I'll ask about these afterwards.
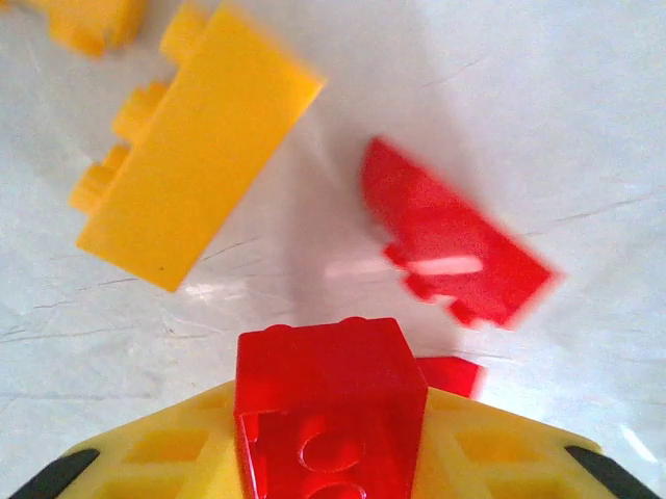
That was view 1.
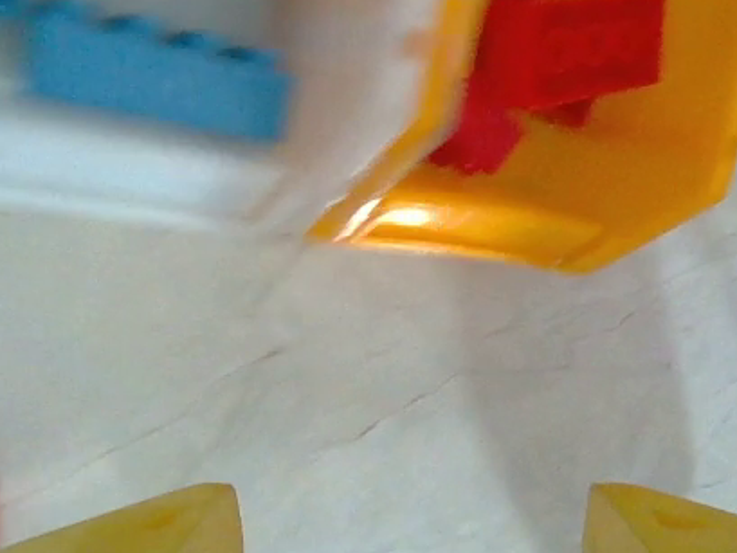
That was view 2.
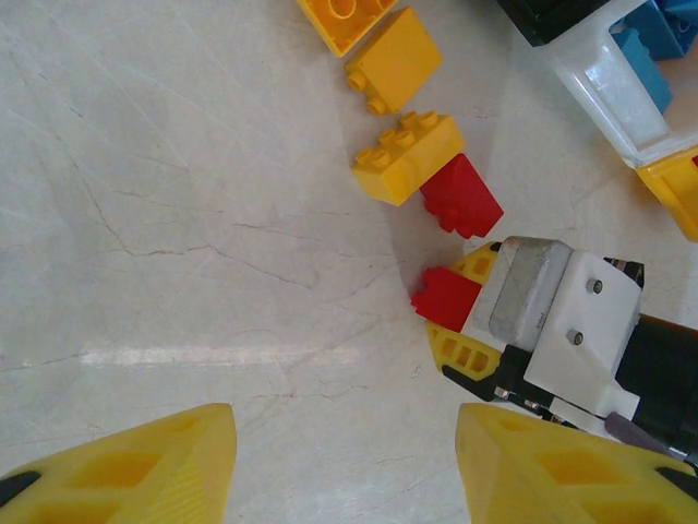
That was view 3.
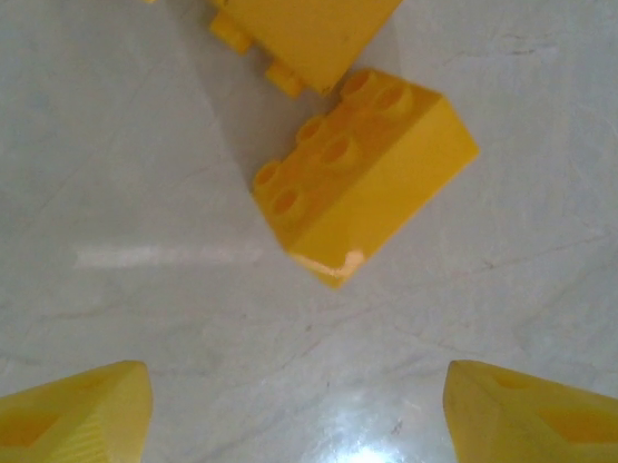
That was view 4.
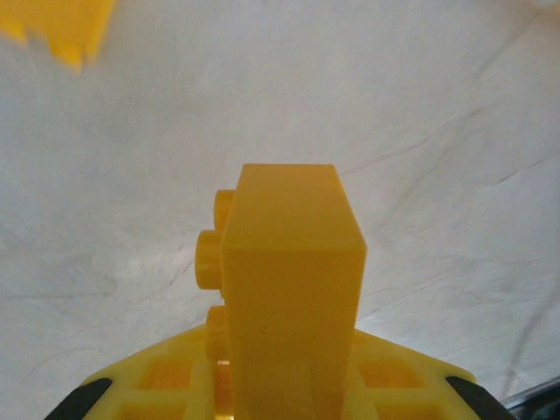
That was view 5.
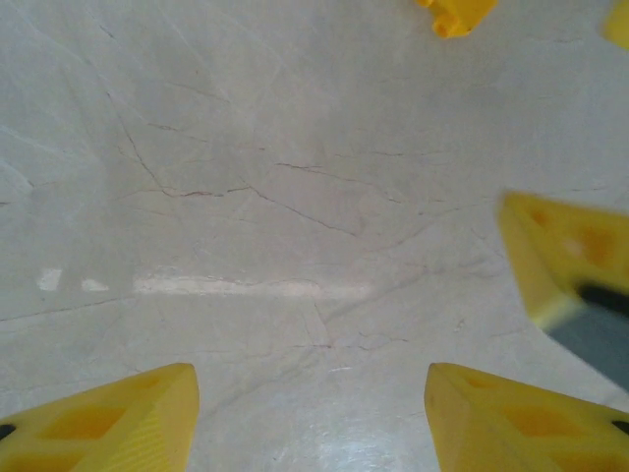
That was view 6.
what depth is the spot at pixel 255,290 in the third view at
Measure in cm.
22.3 cm from the camera.

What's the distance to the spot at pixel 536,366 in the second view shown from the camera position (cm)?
31.2 cm or so.

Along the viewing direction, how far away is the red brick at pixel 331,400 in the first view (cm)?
The camera is 6.6 cm from the red brick at pixel 331,400 in the first view.

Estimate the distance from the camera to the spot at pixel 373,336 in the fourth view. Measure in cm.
That's 16.8 cm.

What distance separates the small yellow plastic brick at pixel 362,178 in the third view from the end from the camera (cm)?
Approximately 9.3 cm.

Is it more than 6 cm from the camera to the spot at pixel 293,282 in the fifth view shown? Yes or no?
no

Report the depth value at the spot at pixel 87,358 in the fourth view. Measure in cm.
It's roughly 12.9 cm from the lens.

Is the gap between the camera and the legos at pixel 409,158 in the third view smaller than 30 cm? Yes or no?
yes

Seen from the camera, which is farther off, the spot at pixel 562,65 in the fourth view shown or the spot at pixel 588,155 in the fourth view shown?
the spot at pixel 588,155 in the fourth view shown

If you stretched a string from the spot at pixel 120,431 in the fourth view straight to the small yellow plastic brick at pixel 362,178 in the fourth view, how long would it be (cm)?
Best guess: 6.7 cm.

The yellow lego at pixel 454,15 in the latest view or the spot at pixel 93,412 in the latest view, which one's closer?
I'd say the spot at pixel 93,412 in the latest view.

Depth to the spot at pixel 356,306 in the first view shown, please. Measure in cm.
It's roughly 12.7 cm from the lens.

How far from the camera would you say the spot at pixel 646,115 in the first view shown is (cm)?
11.7 cm, roughly.

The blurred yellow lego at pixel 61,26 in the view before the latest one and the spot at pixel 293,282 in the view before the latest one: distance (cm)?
My estimate is 11.0 cm.

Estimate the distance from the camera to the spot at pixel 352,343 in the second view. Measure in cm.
It's roughly 26.3 cm from the lens.

